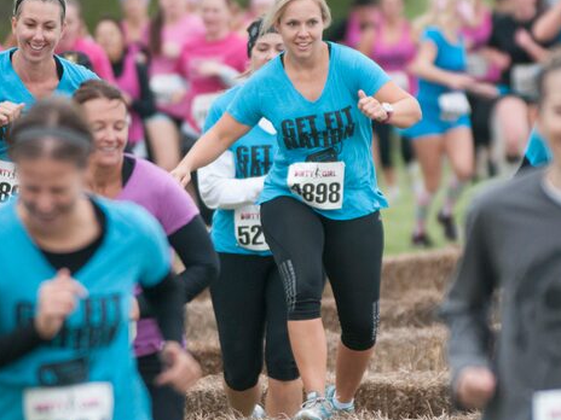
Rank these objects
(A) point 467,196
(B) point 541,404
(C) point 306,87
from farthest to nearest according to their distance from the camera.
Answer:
(A) point 467,196 > (C) point 306,87 > (B) point 541,404

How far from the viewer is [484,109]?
4003 centimetres

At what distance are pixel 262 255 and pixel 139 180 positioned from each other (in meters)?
4.74

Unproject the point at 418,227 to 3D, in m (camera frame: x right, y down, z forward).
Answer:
(1.24, 0.16, 33.92)

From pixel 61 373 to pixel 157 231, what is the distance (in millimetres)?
750

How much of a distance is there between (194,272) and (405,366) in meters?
9.52

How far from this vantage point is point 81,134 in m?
9.93

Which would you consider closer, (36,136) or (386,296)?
(36,136)

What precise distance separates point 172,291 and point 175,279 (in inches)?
5.4

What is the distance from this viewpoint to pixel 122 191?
12.4 meters

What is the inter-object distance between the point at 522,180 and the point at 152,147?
2050 centimetres

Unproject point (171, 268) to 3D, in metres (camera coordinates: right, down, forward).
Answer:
(-0.32, 0.17, 10.96)

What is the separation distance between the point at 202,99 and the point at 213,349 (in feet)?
19.2

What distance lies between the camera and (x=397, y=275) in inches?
1072

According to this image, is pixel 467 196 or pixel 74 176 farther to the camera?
pixel 467 196

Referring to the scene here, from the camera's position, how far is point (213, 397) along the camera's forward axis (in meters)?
18.5

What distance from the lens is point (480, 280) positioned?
9749mm

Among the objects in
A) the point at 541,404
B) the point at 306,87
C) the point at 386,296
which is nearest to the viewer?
the point at 541,404

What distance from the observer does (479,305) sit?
9819mm

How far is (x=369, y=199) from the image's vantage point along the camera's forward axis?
16.6 metres

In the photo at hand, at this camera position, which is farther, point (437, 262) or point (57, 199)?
point (437, 262)

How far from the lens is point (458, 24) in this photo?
108ft

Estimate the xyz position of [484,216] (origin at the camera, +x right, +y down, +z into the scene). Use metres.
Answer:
(0.51, 0.02, 9.51)
